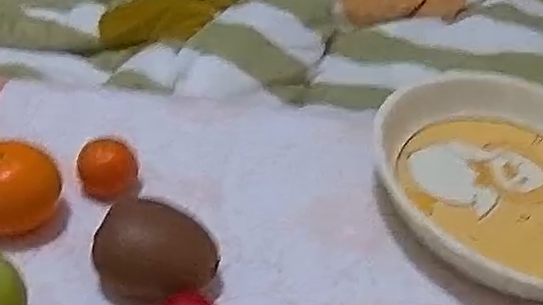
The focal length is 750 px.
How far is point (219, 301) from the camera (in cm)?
38.4
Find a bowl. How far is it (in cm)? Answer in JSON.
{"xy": [511, 180], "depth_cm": 44.9}
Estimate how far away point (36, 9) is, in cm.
91.2
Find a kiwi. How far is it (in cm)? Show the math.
Location: (157, 252)
Edges: (94, 238), (217, 269)
Size in the image = sqrt((217 - 94)^2 + (269 - 238)^2) = 127 px
Real size ≈ 6.3 cm
Depth = focal length * real size / size in the image = 750 * 6.3 / 127 = 37.2 cm
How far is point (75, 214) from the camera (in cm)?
42.5
